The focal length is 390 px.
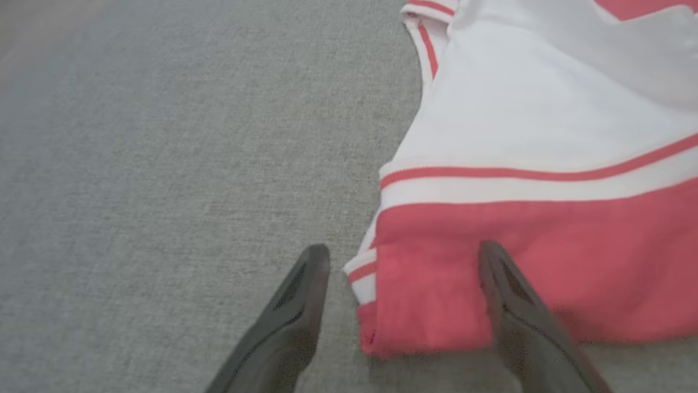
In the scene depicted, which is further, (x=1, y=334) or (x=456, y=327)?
(x=1, y=334)

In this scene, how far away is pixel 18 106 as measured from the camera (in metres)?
0.22

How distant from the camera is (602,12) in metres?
0.15

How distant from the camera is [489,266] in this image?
9.0 centimetres

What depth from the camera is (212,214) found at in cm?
14.2

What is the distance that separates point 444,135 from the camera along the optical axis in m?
0.13

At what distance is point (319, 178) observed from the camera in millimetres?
144

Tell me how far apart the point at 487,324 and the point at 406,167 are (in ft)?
0.17

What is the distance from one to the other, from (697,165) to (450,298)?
8.8 centimetres

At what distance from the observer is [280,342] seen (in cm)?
7.4

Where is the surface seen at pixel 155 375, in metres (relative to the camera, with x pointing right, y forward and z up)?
(-0.054, 0.111, -0.050)

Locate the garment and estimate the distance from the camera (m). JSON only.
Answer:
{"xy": [606, 250], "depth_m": 0.095}

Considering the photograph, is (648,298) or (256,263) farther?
(256,263)

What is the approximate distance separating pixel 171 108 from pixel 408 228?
13.4 cm

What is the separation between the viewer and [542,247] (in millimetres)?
100

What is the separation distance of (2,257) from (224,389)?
0.442 ft

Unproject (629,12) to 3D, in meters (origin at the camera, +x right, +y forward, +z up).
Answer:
(0.138, 0.176, 0.092)

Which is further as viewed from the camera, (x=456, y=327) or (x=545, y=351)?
(x=456, y=327)
